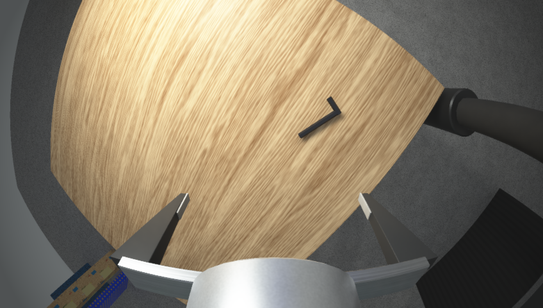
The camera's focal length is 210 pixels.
Query: The gripper tips — how far from the spot at pixel <287, 194>, in cm? Digits only.
Result: 27
Query: Teleop check — nudging the hand 30 cm forward, would it still be short of the hex key? Reply YES or NO.
Result: NO.
Query: The spot at pixel <338, 84> — how much sideways and how much up or down to line up, in cm?
Result: 11 to the right, 4 up
Query: how far is the spot at pixel <243, 47> away from the gripper tips
Measure in cm. Digits only.
Result: 30
